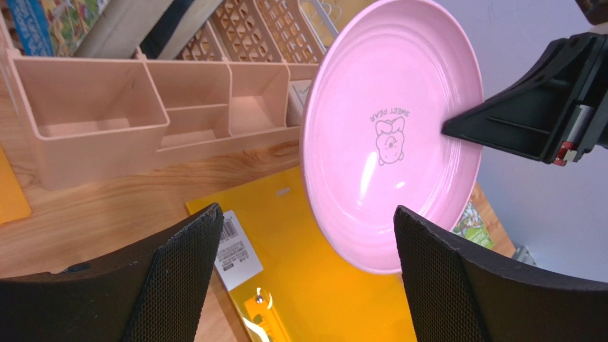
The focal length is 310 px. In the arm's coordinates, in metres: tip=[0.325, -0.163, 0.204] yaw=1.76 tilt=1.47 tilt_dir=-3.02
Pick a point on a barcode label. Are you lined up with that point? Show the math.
Barcode label: pixel (237, 261)
Where the gripper would land, going straight down: (193, 287)
Offset right in the picture ≈ 0.033 m
Offset up in the picture ≈ 0.025 m
Picture right, in the arm's axes = (cos(yaw), sin(yaw)) = (cos(1.76), sin(1.76)) = (-0.188, 0.982)
Picture up, in the arm's axes = (-sin(yaw), cos(yaw)) = (-0.982, -0.188)
Move = offset right × picture right + offset up × picture up = 0.033 × (-0.188, 0.982) + 0.025 × (-0.982, -0.188) = (-0.031, 0.028) m
Target = tip + move = (0.325, -0.163) + (-0.031, 0.028) = (0.294, -0.135) m
Length of the move = √((-0.031)² + 0.028²) = 0.042 m
Lined up (within 0.02 m)? 0.042 ≥ 0.02, so no
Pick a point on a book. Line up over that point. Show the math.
Book: pixel (53, 22)
Where the gripper would land, going straight down: (193, 287)
Offset right in the picture ≈ -0.169 m
Offset up in the picture ≈ 0.169 m
Picture right, in the arm's axes = (cos(yaw), sin(yaw)) = (cos(1.76), sin(1.76)) = (-0.188, 0.982)
Picture up, in the arm's axes = (-sin(yaw), cos(yaw)) = (-0.982, -0.188)
Move = offset right × picture right + offset up × picture up = -0.169 × (-0.188, 0.982) + 0.169 × (-0.982, -0.188) = (-0.134, -0.198) m
Target = tip + move = (0.325, -0.163) + (-0.134, -0.198) = (0.191, -0.361) m
Length of the move = √((-0.134)² + (-0.198)²) = 0.239 m
Lined up before moving (within 0.02 m)? 0.239 ≥ 0.02, so no
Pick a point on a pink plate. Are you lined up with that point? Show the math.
Pink plate: pixel (397, 81)
Where the gripper would land, going straight down: (193, 287)
Offset right in the picture ≈ 0.067 m
Offset up in the picture ≈ 0.118 m
Picture right, in the arm's axes = (cos(yaw), sin(yaw)) = (cos(1.76), sin(1.76)) = (-0.188, 0.982)
Picture up, in the arm's axes = (-sin(yaw), cos(yaw)) = (-0.982, -0.188)
Move = offset right × picture right + offset up × picture up = 0.067 × (-0.188, 0.982) + 0.118 × (-0.982, -0.188) = (-0.128, 0.044) m
Target = tip + move = (0.325, -0.163) + (-0.128, 0.044) = (0.197, -0.119) m
Length of the move = √((-0.128)² + 0.044²) = 0.135 m
Lined up (within 0.02 m)? 0.135 ≥ 0.02, so no
